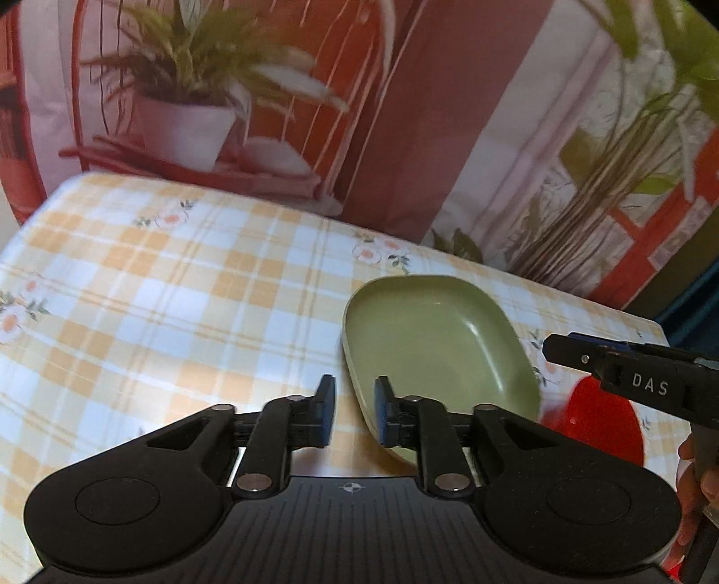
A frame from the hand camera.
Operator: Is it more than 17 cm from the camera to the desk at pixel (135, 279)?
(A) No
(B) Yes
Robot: B
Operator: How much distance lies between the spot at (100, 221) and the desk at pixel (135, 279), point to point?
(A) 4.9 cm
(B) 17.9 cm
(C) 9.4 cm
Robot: C
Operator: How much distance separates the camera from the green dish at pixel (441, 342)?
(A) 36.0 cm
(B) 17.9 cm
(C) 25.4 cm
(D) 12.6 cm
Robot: C
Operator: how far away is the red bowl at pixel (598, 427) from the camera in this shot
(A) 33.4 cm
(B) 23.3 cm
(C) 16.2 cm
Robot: B
